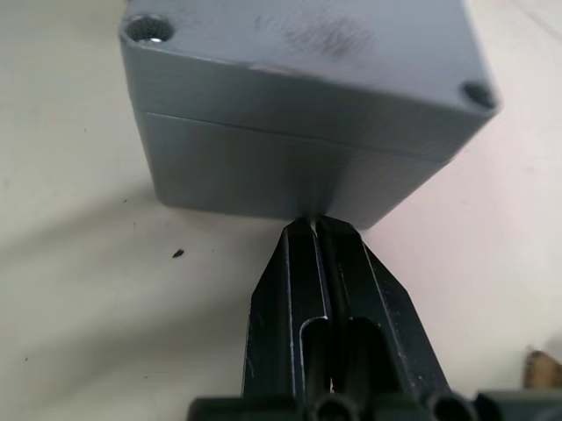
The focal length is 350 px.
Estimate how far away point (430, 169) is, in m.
0.075
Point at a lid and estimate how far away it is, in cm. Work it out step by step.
Position in the image: (307, 36)
Opposite edges: (127, 79), (486, 79)
Apparent size = 486 - 127 = 359 px
True size ≈ 6.7 cm
Depth = focal length * true size / apparent size = 350 * 6.7 / 359 = 6.5 cm
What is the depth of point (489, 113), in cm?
6.3
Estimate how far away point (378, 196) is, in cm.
8.6
